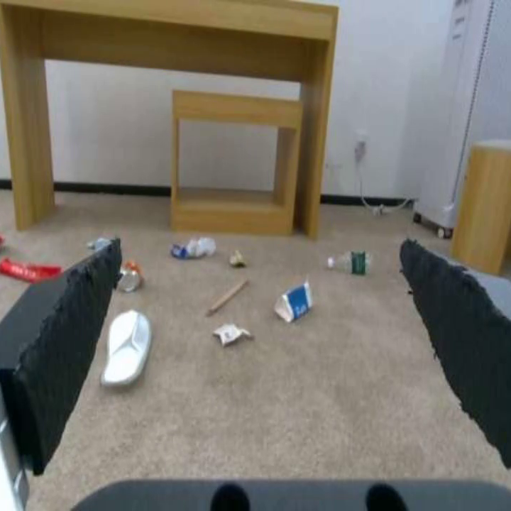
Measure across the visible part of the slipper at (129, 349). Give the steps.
Physical span ≈ 9.7 cm
Opposite edges: (108, 346), (148, 353)
Span in pixels = √((148 - 108)² + (353 - 346)²) = 41 px
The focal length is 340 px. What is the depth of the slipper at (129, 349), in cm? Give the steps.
Distance from the camera = focal length · physical span / span in pixels = 340 · 9.7 / 41 = 80.4 cm
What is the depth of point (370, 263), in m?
1.449
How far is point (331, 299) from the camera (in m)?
1.154
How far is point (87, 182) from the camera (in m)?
2.064
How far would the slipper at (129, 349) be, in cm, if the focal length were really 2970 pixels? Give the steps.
Distance from the camera = focal length · physical span / span in pixels = 2970 · 9.7 / 41 = 702.7 cm
